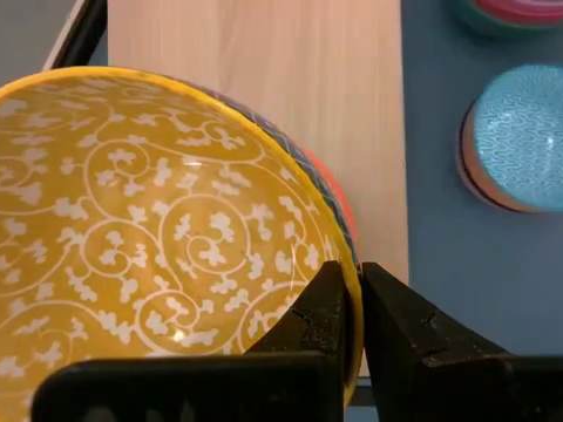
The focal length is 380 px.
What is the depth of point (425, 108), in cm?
39.7
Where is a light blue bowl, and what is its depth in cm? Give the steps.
Position in the image: (544, 122)
Endpoints: (546, 66), (546, 210)
Span in pixels = 210 - 66 = 144 px
Actual span ~ 11.3 cm
Depth = focal length * actual span / span in pixels = 380 * 11.3 / 144 = 29.8 cm
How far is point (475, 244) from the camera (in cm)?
38.6
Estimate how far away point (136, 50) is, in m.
0.24
